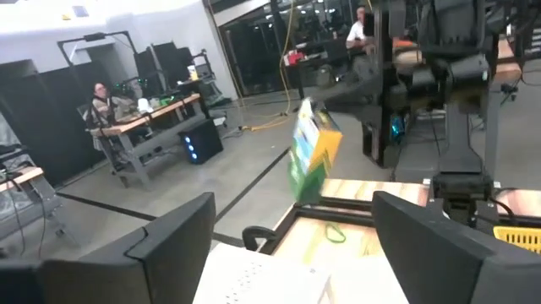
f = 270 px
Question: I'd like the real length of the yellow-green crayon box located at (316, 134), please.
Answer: around 4.1 inches

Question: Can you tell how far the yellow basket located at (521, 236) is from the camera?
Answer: around 17.8 inches

